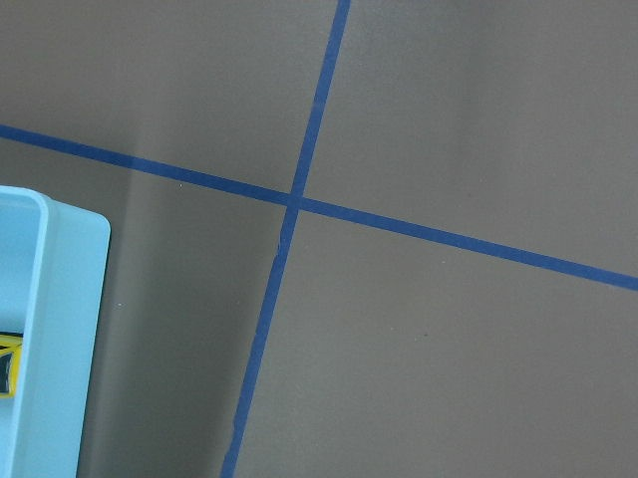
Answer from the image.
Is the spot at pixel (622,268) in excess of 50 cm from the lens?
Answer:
No
